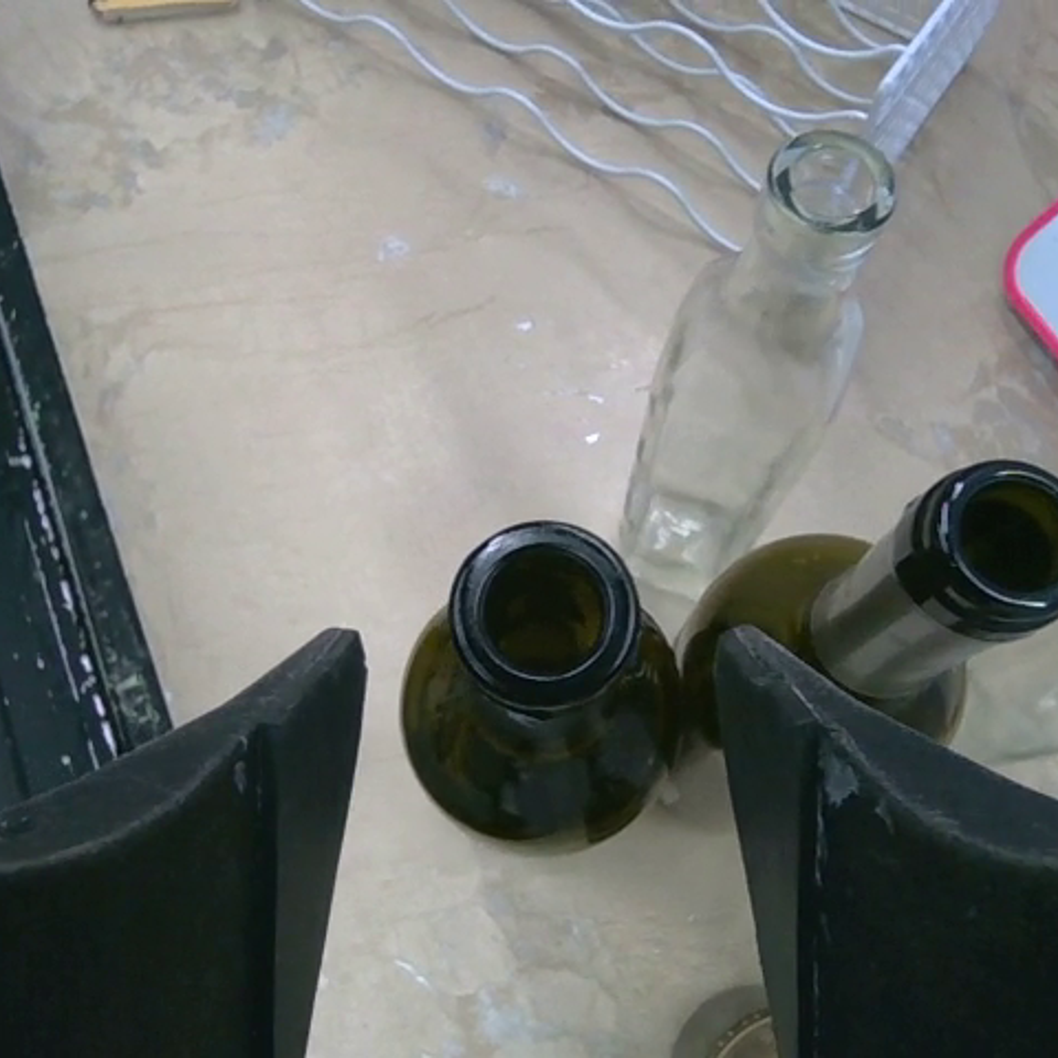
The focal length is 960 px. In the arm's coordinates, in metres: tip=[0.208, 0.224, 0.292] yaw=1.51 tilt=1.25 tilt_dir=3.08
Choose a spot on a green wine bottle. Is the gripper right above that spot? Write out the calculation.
Green wine bottle: at (884, 611)
Spot straight below the gripper: (538, 643)
Gap right in the picture ≈ 0.063 m
Gap up in the picture ≈ 0.010 m
Picture right, in the arm's axes = (cos(yaw), sin(yaw)) = (cos(1.51), sin(1.51)) = (0.061, 0.998)
Picture up, in the arm's axes = (-sin(yaw), cos(yaw)) = (-0.998, 0.061)
Move = gap right * picture right + gap up * picture up = 0.063 * (0.061, 0.998) + 0.010 * (-0.998, 0.061) = (-0.006, 0.063) m
Goal = tip + move = (0.208, 0.224) + (-0.006, 0.063) = (0.202, 0.287) m
Length of the move = sqrt((-0.006)^2 + 0.063^2) = 0.063 m
Lined up (within 0.02 m)? 0.063 >= 0.02, so no
